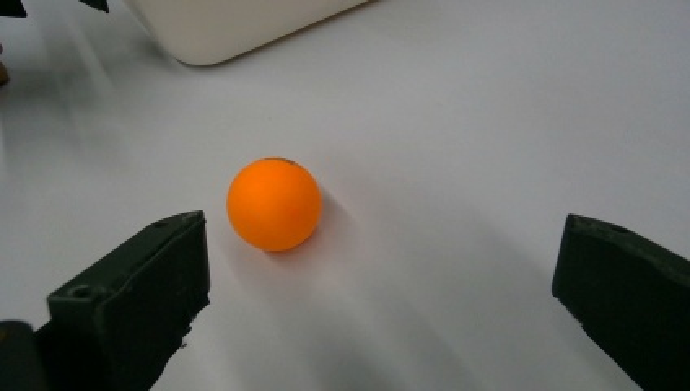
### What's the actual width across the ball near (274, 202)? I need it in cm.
Looks like 4.0 cm.

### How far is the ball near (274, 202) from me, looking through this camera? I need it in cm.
The camera is 13.8 cm from the ball near (274, 202).

